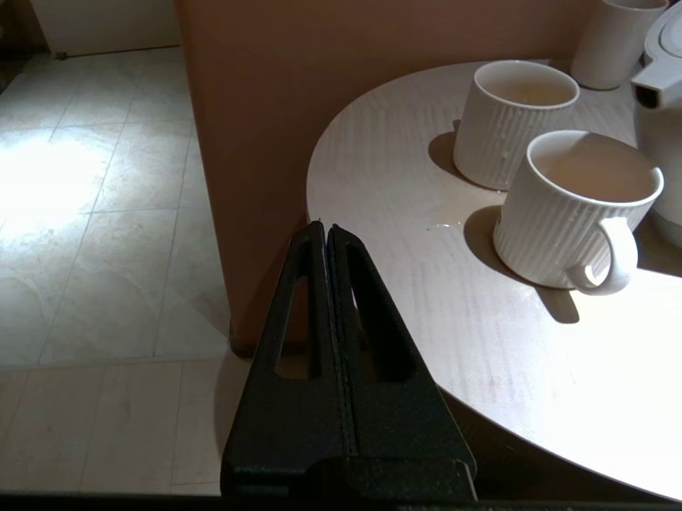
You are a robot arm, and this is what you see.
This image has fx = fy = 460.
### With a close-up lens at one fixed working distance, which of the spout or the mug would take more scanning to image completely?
the mug

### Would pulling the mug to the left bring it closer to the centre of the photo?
yes

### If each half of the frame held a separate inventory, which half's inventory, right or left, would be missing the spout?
left

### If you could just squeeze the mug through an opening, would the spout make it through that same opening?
yes

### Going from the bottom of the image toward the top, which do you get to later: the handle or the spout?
the spout

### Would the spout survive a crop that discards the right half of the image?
no

